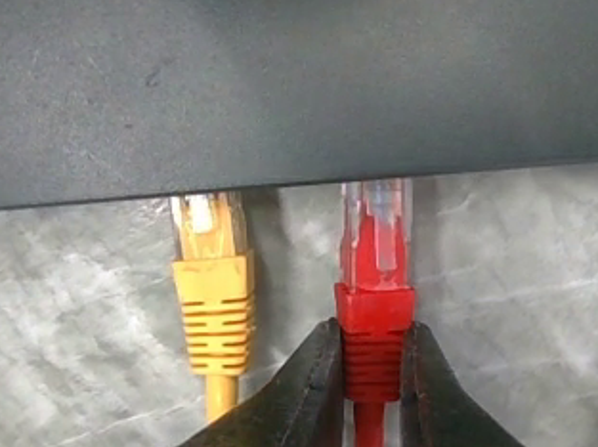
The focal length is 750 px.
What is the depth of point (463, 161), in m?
0.122
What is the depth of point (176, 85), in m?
0.119
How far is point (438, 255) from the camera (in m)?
0.150
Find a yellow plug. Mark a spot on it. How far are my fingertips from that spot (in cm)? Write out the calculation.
Where the fingertips would meet: at (371, 341), depth ≈ 14.9 cm
Yellow plug: at (213, 270), depth ≈ 13.5 cm
Forward = object depth − fingertip depth = 13.5 − 14.9 = -1.4 cm
Right of the fingertips ≈ -2.8 cm
Down from the fingertips ≈ -1.5 cm
Total distance = √(forward² + right² + down²) = √((-1.4)² + (-2.8)² + (-1.5)²) = 3.5 cm
